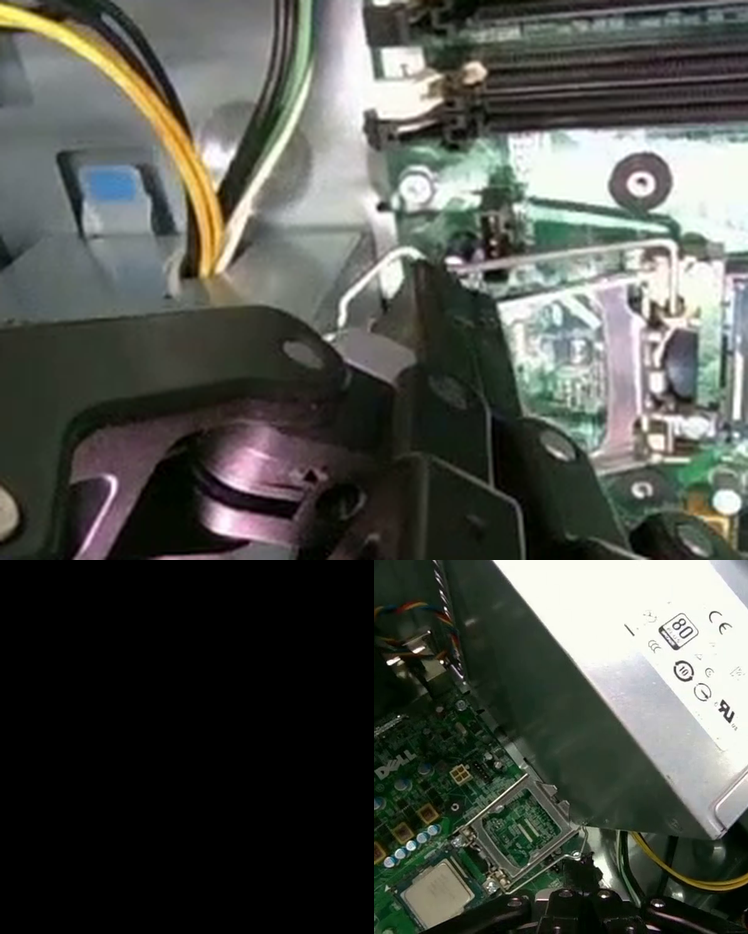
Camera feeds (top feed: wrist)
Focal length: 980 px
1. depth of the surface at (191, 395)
0.097 m.
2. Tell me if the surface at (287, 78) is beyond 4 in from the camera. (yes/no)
Yes.
